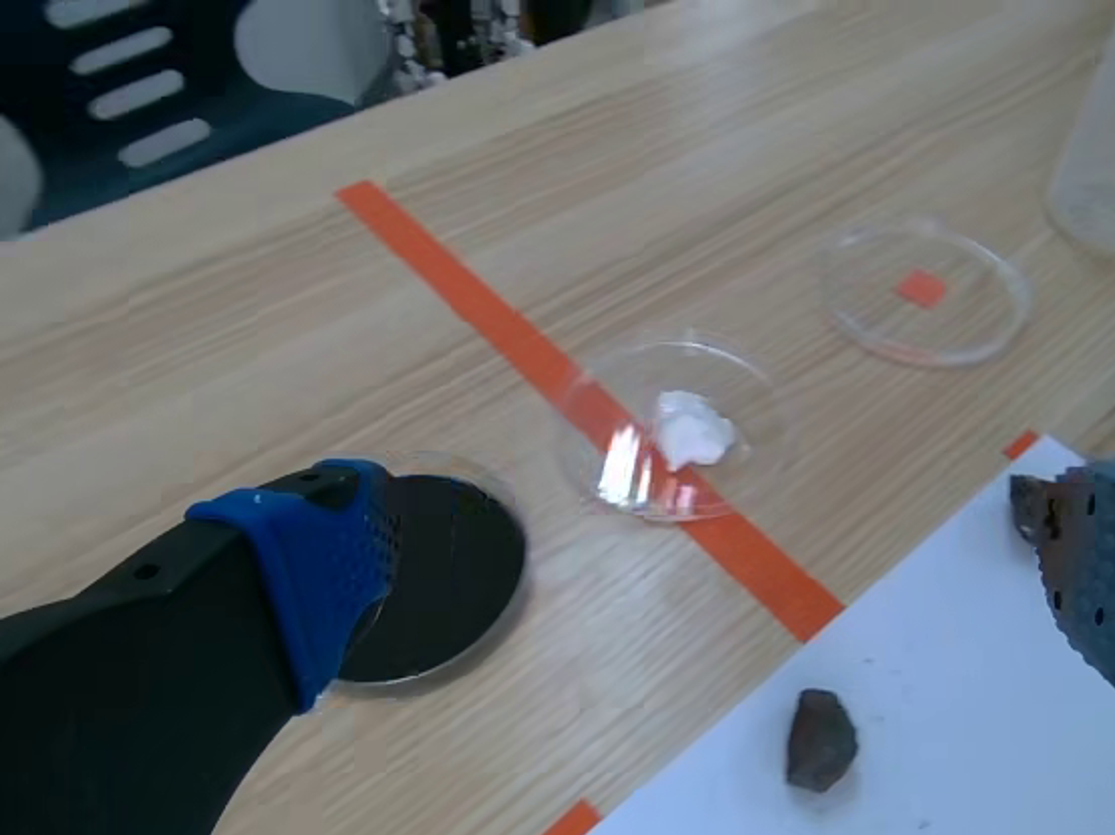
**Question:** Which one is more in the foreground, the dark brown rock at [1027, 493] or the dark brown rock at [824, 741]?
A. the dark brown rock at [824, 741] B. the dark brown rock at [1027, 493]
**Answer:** A

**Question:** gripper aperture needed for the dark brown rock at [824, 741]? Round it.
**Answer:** 0.02 m

